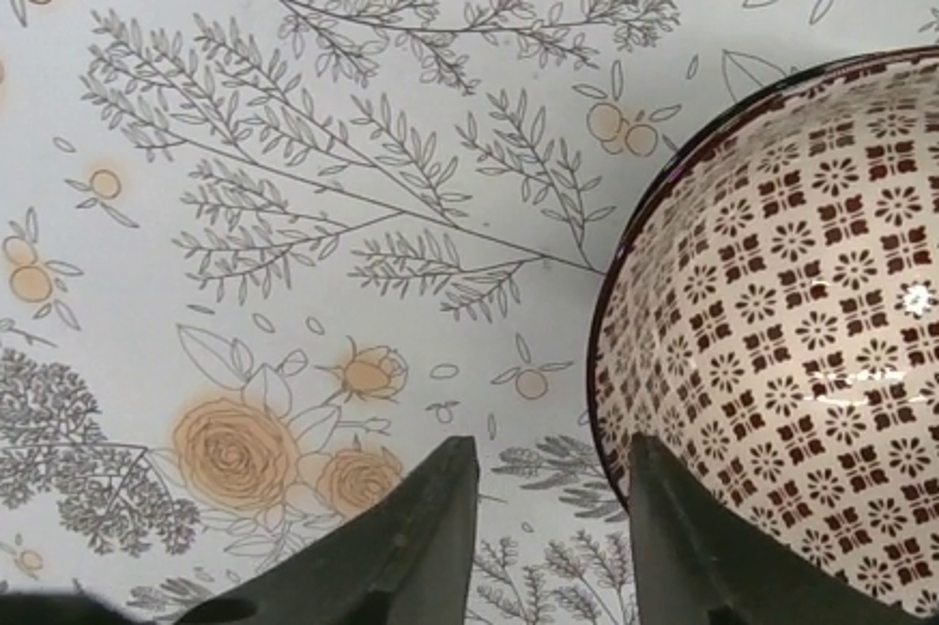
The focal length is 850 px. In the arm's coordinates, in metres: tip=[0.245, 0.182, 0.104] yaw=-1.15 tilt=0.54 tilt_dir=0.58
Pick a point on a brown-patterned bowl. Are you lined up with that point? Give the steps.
Brown-patterned bowl: at (925, 318)
Where the gripper would land: (588, 306)
Gap right in the image ≈ 0.082 m
Gap up in the image ≈ 0.007 m
Image right, in the arm's axes = (cos(yaw), sin(yaw)) = (cos(-1.15), sin(-1.15)) = (0.408, -0.913)
Image up, in the arm's axes = (-sin(yaw), cos(yaw)) = (0.913, 0.408)
Move = gap right × image right + gap up × image up = 0.082 × (0.408, -0.913) + 0.007 × (0.913, 0.408) = (0.040, -0.072) m
Goal = tip + move = (0.245, 0.182) + (0.040, -0.072) = (0.285, 0.110) m
Length of the move = √(0.040² + (-0.072)²) = 0.082 m
Lined up (within 0.02 m)? 0.082 ≥ 0.02, so no
